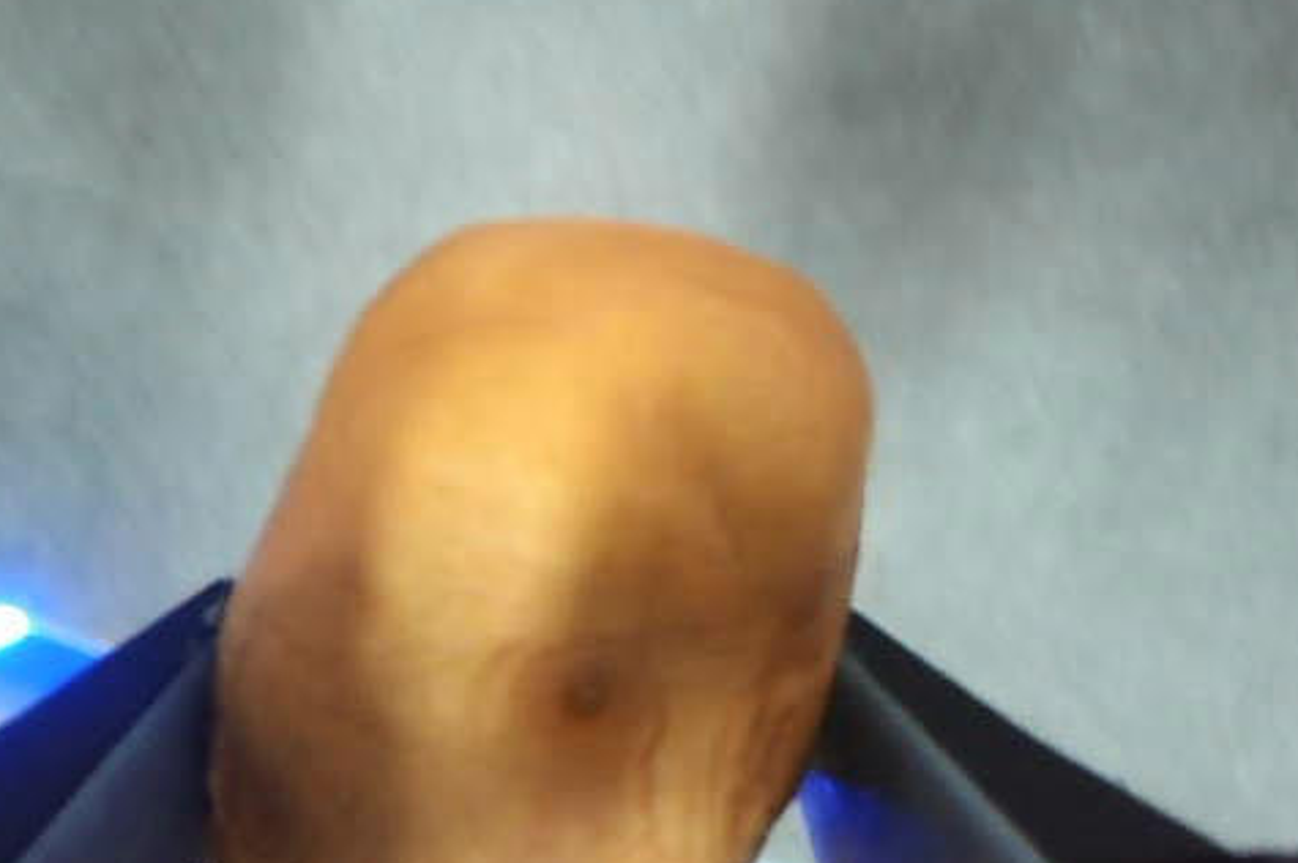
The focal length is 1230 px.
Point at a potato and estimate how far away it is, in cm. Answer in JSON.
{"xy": [536, 624], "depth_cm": 9.0}
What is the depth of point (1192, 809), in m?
0.298
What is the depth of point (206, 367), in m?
0.307
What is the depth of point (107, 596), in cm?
31.6
